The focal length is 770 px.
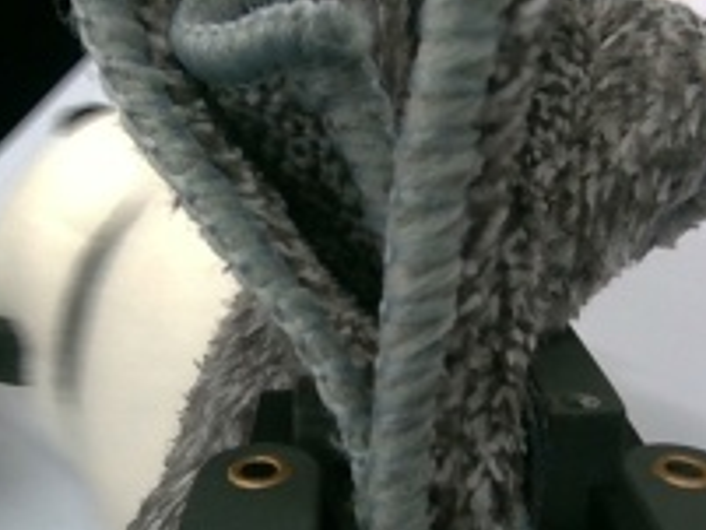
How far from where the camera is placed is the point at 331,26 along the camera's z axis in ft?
0.24

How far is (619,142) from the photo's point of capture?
87 mm

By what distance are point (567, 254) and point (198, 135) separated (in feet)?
0.14

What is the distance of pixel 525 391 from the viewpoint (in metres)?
0.08

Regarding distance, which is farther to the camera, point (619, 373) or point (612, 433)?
point (619, 373)

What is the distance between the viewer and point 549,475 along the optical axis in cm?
7.4

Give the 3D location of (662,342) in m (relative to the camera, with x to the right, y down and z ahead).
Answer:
(0.105, 0.026, 0.255)

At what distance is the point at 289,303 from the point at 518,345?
24mm

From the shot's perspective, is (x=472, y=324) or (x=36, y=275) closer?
(x=472, y=324)

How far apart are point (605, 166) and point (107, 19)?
0.06 metres

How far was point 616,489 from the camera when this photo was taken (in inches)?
2.82

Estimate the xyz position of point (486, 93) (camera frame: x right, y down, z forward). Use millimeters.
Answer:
(12, -15, 69)

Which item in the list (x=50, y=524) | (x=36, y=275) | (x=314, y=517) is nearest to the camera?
(x=314, y=517)

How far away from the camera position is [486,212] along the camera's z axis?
7.3 cm

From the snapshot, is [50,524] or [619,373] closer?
[619,373]

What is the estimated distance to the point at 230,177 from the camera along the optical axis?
3.12 inches

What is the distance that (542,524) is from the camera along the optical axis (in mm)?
75

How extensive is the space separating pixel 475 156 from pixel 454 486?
3.2cm

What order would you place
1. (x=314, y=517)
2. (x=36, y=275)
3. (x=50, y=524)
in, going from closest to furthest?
(x=314, y=517) → (x=36, y=275) → (x=50, y=524)

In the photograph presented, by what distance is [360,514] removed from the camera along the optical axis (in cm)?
7.3

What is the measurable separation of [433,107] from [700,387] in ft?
0.68

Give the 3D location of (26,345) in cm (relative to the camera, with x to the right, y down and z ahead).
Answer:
(-10.9, 2.7, 25.6)
